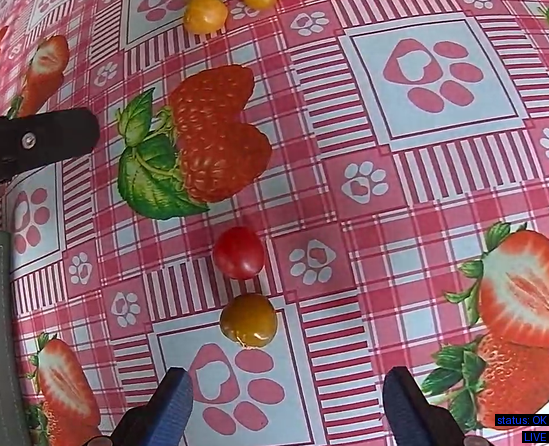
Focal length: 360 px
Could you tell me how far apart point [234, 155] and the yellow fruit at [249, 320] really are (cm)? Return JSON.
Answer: {"value_cm": 7.7}
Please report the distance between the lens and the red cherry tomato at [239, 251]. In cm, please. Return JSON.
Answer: {"value_cm": 13.9}
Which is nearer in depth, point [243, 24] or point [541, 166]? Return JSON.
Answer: {"value": "point [541, 166]"}
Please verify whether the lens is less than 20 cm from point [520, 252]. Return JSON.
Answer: {"value": true}
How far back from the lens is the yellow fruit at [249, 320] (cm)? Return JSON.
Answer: {"value_cm": 13.3}
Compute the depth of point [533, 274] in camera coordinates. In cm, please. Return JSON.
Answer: {"value_cm": 12.1}
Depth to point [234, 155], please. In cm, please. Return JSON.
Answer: {"value_cm": 16.5}
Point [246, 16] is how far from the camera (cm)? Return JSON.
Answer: {"value_cm": 18.0}
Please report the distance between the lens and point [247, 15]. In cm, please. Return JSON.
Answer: {"value_cm": 18.0}
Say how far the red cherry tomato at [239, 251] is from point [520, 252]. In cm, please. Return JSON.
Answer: {"value_cm": 11.8}
